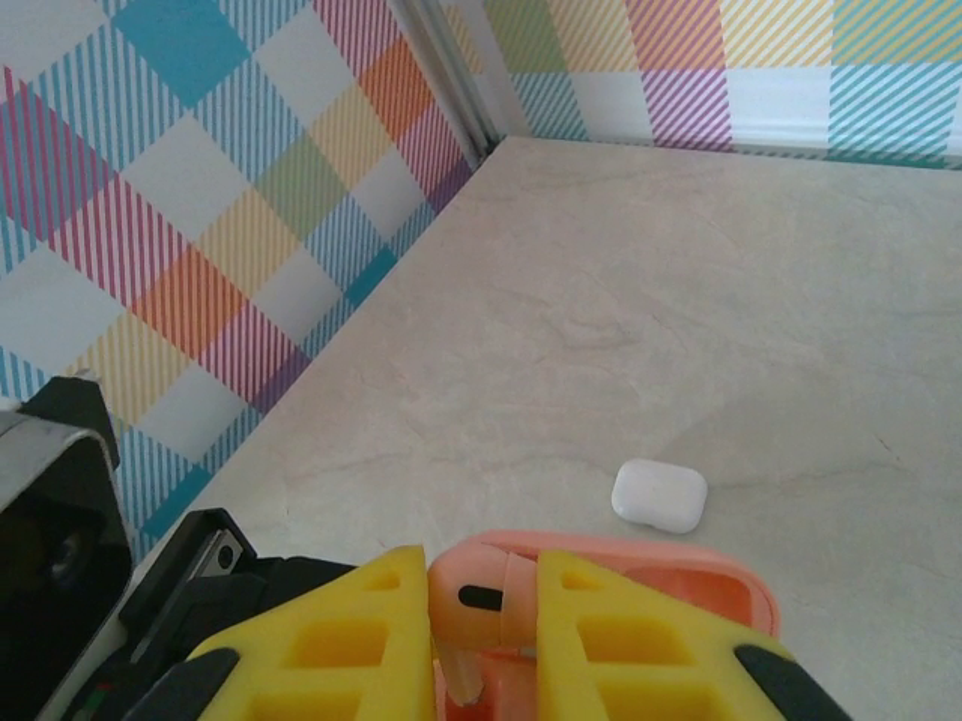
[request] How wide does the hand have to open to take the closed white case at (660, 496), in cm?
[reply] 5.8cm
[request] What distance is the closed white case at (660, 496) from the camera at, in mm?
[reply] 390mm
